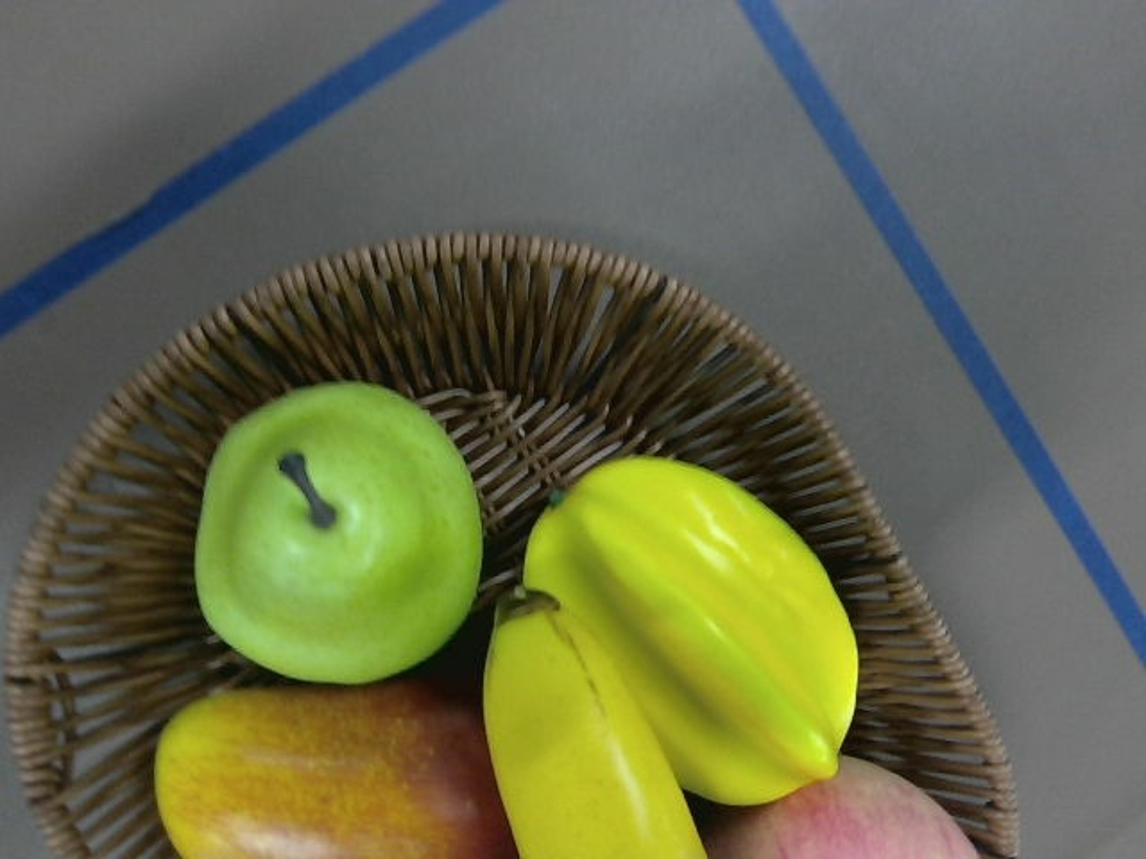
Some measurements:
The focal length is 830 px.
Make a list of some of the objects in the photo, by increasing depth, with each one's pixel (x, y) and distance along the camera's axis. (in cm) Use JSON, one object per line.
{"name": "green apple", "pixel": [339, 539], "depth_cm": 16.1}
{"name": "yellow banana", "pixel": [581, 772], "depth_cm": 16.7}
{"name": "yellow banana", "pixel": [736, 645], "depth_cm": 19.8}
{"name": "red yellow mango", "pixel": [398, 766], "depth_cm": 19.9}
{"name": "brown wicker basket", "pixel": [545, 362], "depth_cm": 24.0}

